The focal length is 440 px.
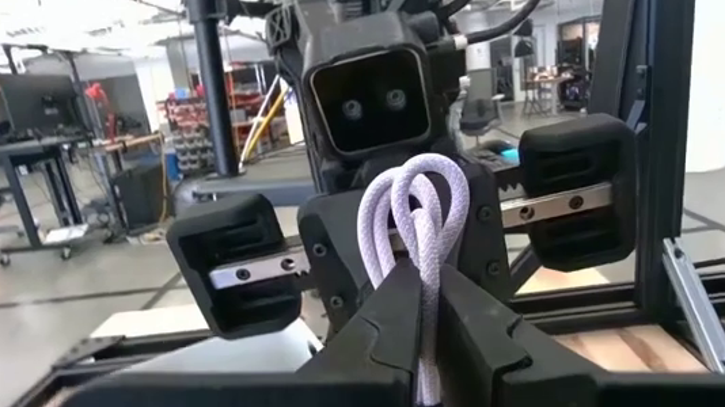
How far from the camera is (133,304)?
2.895 m

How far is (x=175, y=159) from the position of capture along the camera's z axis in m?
4.070

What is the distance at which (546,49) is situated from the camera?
4.547m

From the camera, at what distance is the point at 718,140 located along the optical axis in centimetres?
381.2

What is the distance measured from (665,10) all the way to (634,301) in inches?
13.05

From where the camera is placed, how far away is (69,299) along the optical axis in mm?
3108

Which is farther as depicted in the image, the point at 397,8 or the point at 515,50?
the point at 515,50

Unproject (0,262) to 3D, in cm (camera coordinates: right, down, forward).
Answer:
(-320.9, 52.6, 403.8)

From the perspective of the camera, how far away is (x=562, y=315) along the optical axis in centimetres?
51.6

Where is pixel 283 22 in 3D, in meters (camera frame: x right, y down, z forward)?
(-0.079, -0.182, 0.444)

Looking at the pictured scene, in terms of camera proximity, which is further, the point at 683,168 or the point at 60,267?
the point at 60,267

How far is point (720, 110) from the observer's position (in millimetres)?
3752

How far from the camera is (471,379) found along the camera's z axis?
0.071 meters

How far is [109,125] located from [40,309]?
1869mm

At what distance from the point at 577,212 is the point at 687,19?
419 millimetres

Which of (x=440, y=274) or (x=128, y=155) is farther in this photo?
(x=128, y=155)

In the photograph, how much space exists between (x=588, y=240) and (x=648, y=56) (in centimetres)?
39.1

